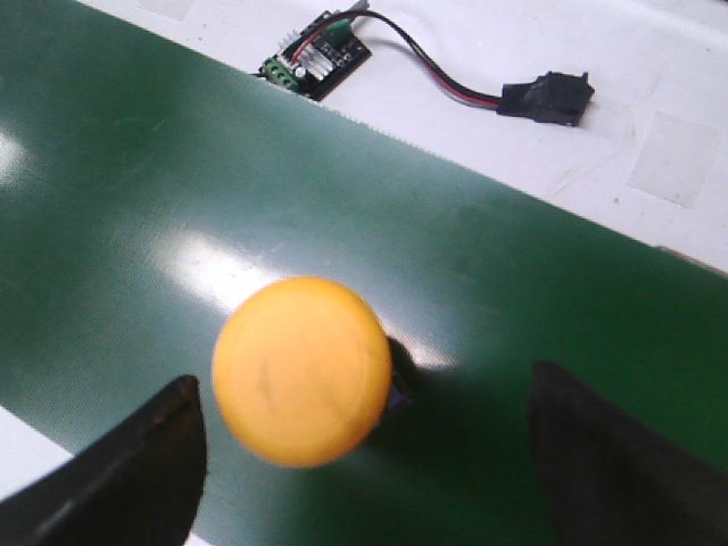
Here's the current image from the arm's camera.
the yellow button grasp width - 3.6 cm
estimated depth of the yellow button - 11.2 cm
